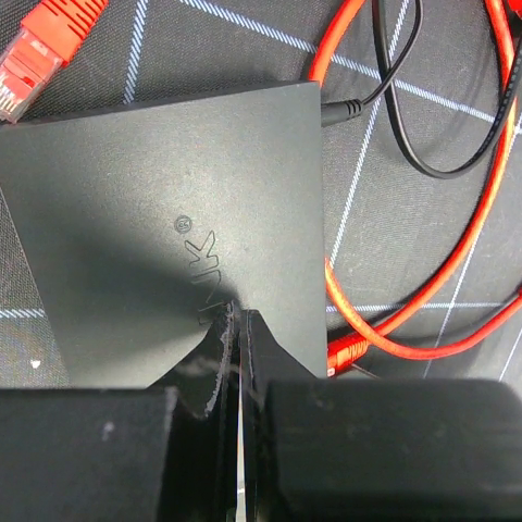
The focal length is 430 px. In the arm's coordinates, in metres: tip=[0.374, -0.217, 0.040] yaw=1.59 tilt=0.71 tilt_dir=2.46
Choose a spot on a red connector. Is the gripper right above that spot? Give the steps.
Red connector: at (53, 32)
Spot straight below the gripper: (205, 286)
Gap right in the image ≈ -0.047 m
Gap up in the image ≈ 0.086 m
Image right, in the arm's axes = (cos(yaw), sin(yaw)) = (cos(1.59), sin(1.59)) = (-0.019, 1.000)
Image up, in the arm's axes = (-sin(yaw), cos(yaw)) = (-1.000, -0.019)
Move = gap right × image right + gap up × image up = -0.047 × (-0.019, 1.000) + 0.086 × (-1.000, -0.019) = (-0.085, -0.049) m
Target = tip + move = (0.374, -0.217) + (-0.085, -0.049) = (0.289, -0.266) m
Length of the move = √((-0.085)² + (-0.049)²) = 0.098 m
Lined up (within 0.02 m)? 0.098 ≥ 0.02, so no
